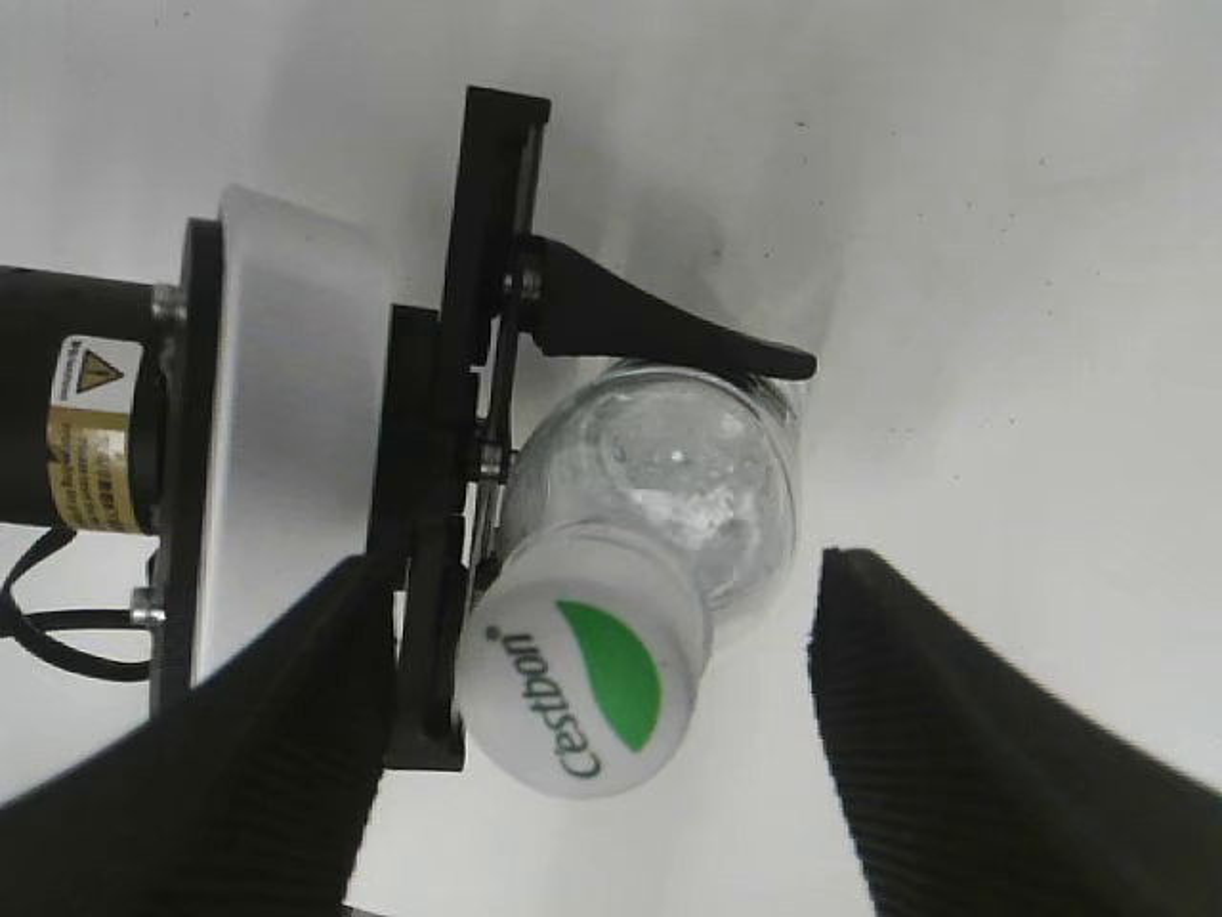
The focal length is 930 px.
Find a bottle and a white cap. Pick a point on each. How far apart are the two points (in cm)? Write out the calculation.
Bottle: at (646, 535), depth ~ 12.2 cm
White cap: at (583, 650), depth ~ 10.9 cm
Difference across the image ~ 1.4 cm
Depth difference = 12.2 - 10.9 = 1.3 cm
Straight-line distance = sqrt(difference across the image**2 + depth difference**2) = sqrt(1.4**2 + 1.3**2) = 1.9 cm
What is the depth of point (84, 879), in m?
0.058
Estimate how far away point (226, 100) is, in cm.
29.3
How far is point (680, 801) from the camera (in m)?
0.313
